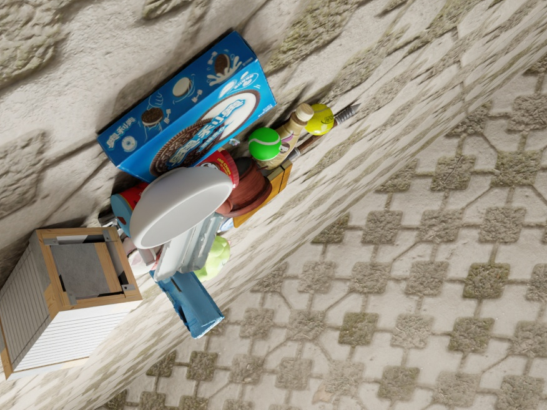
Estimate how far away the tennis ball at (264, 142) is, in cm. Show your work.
Edges: (264, 127), (264, 161)
Physical span across the line of sight ≈ 6.6 cm
Span in pixels = 161 - 127 = 34 px
Focal length ≈ 570 px
Distance = focal length * physical span / span in pixels = 570 * 6.6 / 34 = 110.6 cm
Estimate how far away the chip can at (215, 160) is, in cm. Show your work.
Edges: (116, 217), (235, 166)
Physical span across the line of sight ≈ 22.6 cm
Span in pixels = sqrt((235 - 116)^2 + (217 - 166)^2) = 129 px
Distance = focal length * physical span / span in pixels = 570 * 22.6 / 129 = 99.9 cm
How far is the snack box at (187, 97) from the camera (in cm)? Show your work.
Edges: (117, 168), (258, 59)
Physical span across the line of sight ≈ 25.9 cm
Span in pixels = sqrt((258 - 117)^2 + (168 - 59)^2) = 178 px
Distance = focal length * physical span / span in pixels = 570 * 25.9 / 178 = 82.9 cm
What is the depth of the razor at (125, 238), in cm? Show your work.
Edges: (98, 218), (156, 261)
Physical span across the line of sight ≈ 12.8 cm
Span in pixels = sqrt((156 - 98)^2 + (261 - 218)^2) = 72 px
Distance = focal length * physical span / span in pixels = 570 * 12.8 / 72 = 101.3 cm
